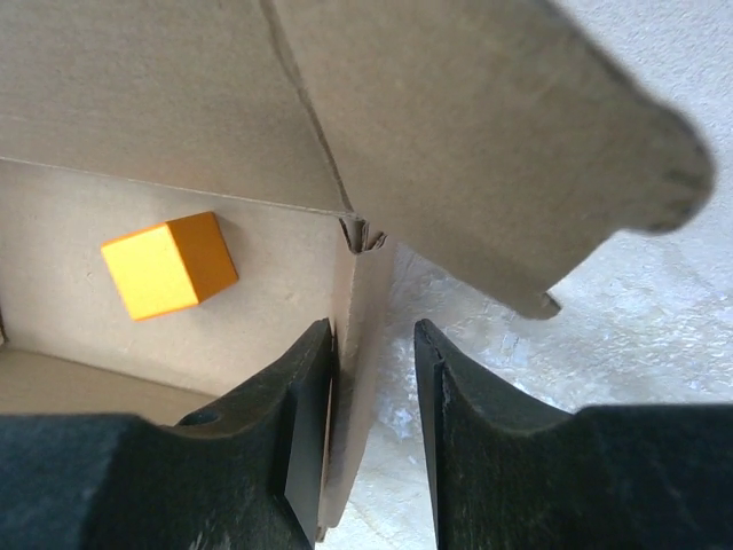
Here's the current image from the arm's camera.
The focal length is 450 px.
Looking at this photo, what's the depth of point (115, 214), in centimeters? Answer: Around 18.0 centimeters.
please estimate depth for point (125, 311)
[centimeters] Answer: Somewhere near 19.4 centimeters.
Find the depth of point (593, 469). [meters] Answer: About 0.033 meters from the camera.
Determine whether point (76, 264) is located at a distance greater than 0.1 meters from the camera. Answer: Yes.
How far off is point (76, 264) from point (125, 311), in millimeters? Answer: My estimate is 29 millimeters.
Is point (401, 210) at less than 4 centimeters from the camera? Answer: No.
